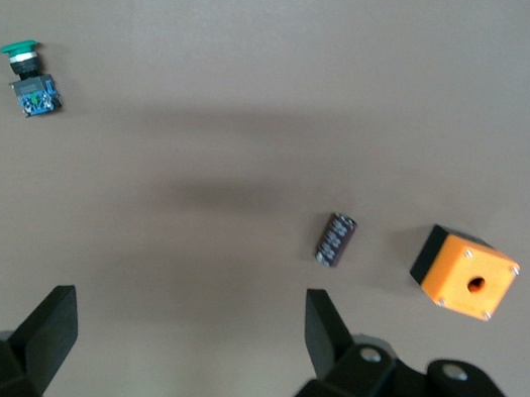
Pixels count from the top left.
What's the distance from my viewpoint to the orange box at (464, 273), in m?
0.448 metres
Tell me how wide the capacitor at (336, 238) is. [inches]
1.3 inches
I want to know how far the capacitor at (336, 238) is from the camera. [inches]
18.7 inches
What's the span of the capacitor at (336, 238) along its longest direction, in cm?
6.8 centimetres
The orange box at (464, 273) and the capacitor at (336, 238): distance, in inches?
5.8 inches
